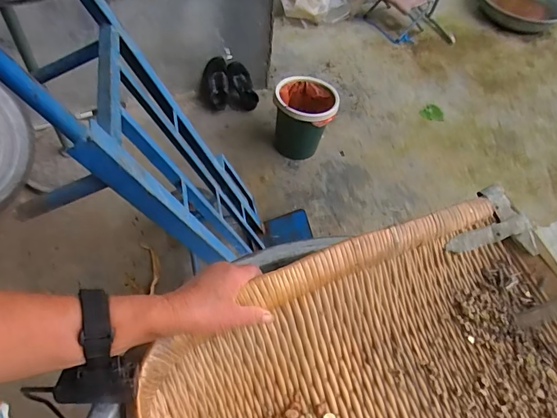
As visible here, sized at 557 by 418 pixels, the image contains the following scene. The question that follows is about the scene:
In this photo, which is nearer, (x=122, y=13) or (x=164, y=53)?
(x=122, y=13)

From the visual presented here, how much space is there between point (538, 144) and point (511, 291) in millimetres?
1548

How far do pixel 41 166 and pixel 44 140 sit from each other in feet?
0.311

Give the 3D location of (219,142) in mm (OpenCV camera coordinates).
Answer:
(-257, -286, 1813)

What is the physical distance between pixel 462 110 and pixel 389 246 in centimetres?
158.7

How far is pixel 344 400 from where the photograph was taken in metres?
0.515

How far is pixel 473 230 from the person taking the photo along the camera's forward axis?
0.551 metres

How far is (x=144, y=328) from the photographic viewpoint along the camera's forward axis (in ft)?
1.265

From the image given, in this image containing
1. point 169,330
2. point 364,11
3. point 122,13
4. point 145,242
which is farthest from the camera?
point 364,11

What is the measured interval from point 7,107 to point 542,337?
4.804 feet

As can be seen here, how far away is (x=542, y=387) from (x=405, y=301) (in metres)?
0.170

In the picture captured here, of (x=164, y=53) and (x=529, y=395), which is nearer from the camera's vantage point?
(x=529, y=395)

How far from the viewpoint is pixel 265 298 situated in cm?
46.7

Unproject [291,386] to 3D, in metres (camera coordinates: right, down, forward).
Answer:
(0.016, 0.221, 0.521)

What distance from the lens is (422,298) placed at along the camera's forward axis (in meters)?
0.538

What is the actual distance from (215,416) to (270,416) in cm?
6.7

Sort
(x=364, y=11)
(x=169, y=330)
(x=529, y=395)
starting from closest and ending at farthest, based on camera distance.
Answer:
(x=169, y=330) < (x=529, y=395) < (x=364, y=11)

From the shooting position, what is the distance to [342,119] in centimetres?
180.6

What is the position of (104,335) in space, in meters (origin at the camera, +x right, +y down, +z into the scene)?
(-0.153, 0.111, 0.369)

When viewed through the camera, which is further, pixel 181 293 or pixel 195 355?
pixel 195 355

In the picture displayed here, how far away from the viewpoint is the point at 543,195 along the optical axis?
171.0 centimetres

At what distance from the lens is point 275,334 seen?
49.9 cm

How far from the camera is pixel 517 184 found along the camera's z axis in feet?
5.718
